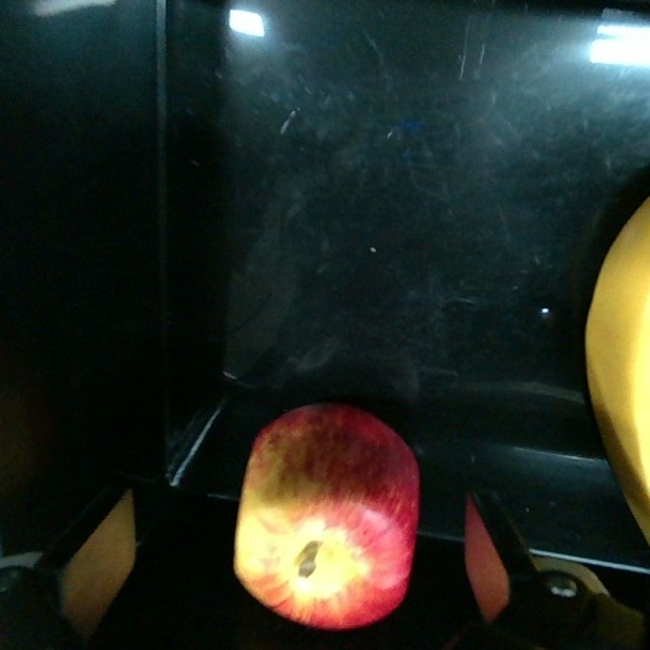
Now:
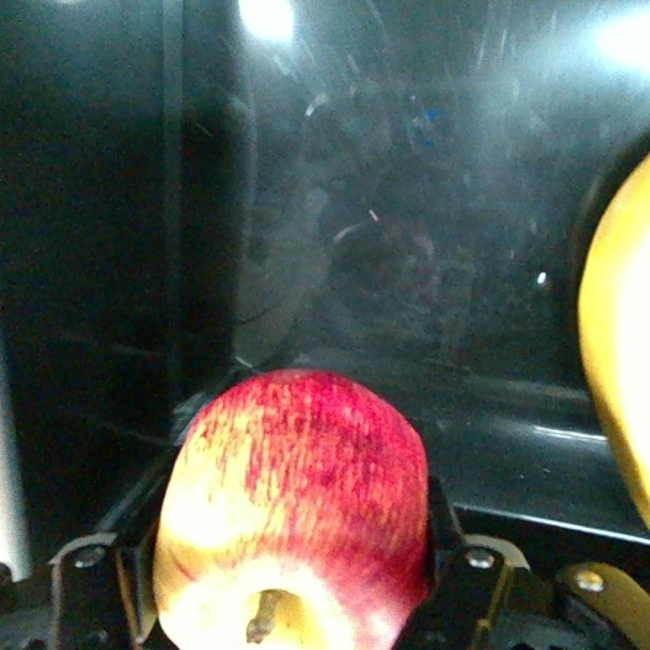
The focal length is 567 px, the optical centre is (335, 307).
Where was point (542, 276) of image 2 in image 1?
[546, 310]
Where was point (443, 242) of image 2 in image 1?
[444, 275]
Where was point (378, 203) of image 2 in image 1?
[376, 236]
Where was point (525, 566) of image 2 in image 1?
on the gripper
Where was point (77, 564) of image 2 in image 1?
on the gripper
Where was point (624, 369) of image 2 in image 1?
[634, 408]
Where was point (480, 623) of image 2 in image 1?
on the gripper
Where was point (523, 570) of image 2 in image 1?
on the gripper
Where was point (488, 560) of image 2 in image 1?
on the gripper
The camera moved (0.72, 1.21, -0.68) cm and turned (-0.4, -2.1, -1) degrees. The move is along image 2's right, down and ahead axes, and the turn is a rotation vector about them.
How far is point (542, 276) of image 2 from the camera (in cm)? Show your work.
Match in image 1: (546, 310)
Lens distortion: small
With the camera's turn undone = (546, 310) rotated by (0.4, 2.1, 1) degrees = (570, 310)
Disparity in y = 310 - 276 = 34 px
Pixels from centre = 310 - 307 = 3 px
Depth = (focal length · move down - pixels from centre · move ahead) / disparity = (567 · 1.21 - 3 · (-0.68)) / 34 = (686.07 - (-2.04)) / 34 = 688.11 / 34 = 20.2 cm
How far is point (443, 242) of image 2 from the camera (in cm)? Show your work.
Match in image 1: (444, 275)
Lens distortion: small
With the camera's turn undone = (444, 275) rotated by (0.4, 2.1, 1) degrees = (466, 273)
Disparity in y = 273 - 242 = 31 px
Pixels from centre = 273 - 307 = -34 px
Depth = (focal length · move down - pixels from centre · move ahead) / disparity = (567 · 1.21 - (-34) · (-0.68)) / 31 = (686.07 - 23.12) / 31 = 662.95 / 31 = 21.4 cm
